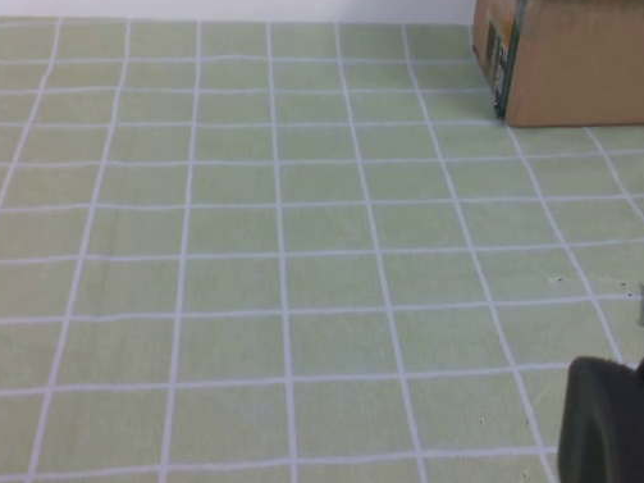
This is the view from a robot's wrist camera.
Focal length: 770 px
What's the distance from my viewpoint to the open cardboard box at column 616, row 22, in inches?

17.3

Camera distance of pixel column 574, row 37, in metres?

0.444

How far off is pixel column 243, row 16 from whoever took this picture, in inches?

22.3

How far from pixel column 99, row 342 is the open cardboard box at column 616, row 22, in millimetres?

325

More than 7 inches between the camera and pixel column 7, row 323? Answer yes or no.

Yes.

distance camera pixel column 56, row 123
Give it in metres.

0.474

